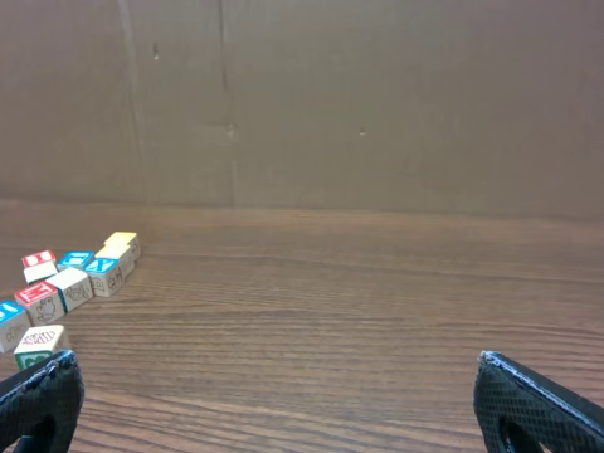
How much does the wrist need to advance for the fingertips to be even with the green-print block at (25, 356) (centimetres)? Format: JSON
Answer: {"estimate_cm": 17.9}
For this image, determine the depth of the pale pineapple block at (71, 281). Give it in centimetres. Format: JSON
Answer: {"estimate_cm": 41.5}
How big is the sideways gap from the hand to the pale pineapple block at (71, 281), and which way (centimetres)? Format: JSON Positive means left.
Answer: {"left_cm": 21.1}
